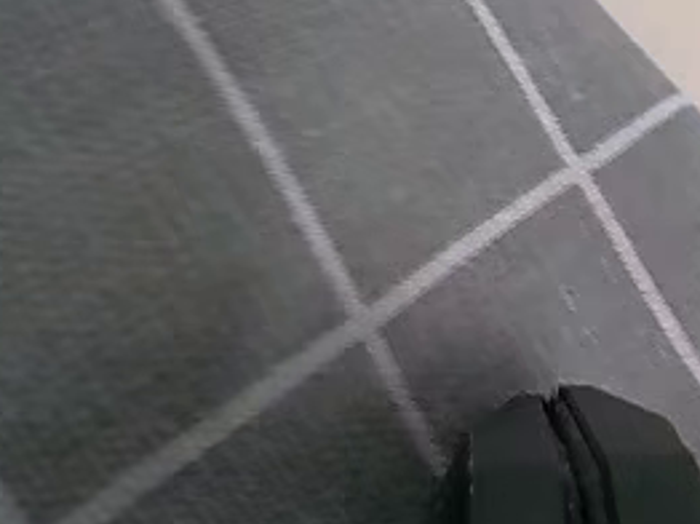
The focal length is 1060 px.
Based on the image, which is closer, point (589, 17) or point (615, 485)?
point (615, 485)

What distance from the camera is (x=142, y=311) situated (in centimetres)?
8.8

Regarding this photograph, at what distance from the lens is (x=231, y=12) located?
0.343 feet

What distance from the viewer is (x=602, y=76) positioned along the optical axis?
0.124 metres

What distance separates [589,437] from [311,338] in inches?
1.04

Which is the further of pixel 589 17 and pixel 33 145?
pixel 589 17

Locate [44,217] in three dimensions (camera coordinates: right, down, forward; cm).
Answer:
(-2.4, -0.3, 8.8)

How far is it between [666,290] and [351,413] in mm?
42

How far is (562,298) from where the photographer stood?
0.106m

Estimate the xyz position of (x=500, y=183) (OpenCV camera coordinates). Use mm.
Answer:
(16, -8, 109)

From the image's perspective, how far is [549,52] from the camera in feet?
0.398

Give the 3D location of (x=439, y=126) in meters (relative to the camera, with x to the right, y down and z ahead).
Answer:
(0.009, -0.014, 0.109)

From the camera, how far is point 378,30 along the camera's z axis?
11.1 cm

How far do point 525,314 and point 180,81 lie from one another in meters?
0.038

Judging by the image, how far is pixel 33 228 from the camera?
0.087m

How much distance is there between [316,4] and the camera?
0.359ft

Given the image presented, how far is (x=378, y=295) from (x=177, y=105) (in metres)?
0.024

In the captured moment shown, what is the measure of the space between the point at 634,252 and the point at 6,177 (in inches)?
2.48

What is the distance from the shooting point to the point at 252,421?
86 millimetres
